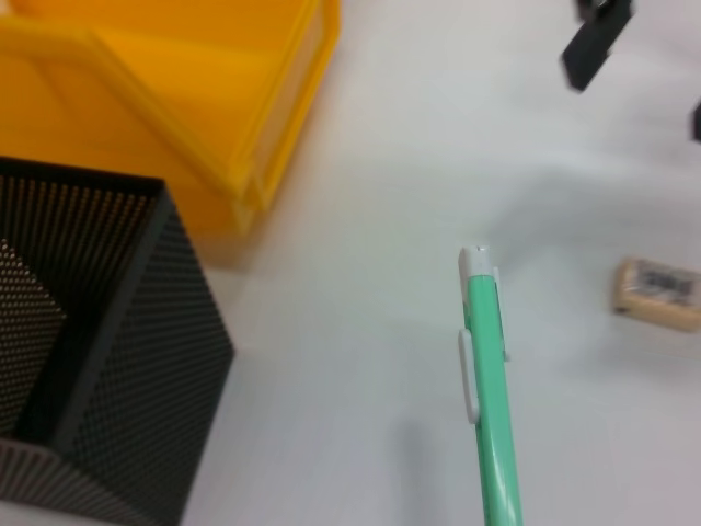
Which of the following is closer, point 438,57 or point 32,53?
point 32,53

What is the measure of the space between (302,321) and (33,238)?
107 mm

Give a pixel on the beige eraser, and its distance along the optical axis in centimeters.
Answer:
(657,294), 26.0 centimeters

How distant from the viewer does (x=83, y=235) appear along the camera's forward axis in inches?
8.10

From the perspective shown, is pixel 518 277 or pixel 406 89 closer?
pixel 518 277

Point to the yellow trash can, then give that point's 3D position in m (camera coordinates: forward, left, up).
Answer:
(219, 66), at (0.348, 0.064, 0.104)

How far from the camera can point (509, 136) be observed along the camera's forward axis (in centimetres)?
32.0

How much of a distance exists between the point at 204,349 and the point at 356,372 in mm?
64

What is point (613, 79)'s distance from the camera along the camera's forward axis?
13.19 inches

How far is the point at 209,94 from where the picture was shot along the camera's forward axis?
0.340 meters

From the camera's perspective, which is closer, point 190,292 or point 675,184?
point 190,292

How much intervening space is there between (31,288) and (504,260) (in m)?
0.186

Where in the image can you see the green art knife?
(487, 406)

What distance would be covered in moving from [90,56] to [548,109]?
21.9cm

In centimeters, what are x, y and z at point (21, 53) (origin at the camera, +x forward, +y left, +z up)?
(20.3, 9.7, 6.4)

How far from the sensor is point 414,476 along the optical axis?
0.790 ft

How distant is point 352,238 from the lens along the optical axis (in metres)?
0.294

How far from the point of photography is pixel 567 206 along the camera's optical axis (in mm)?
298

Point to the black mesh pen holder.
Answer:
[99, 329]

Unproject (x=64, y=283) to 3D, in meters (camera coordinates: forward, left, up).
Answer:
(0.240, 0.099, -0.006)

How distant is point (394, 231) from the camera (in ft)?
0.969
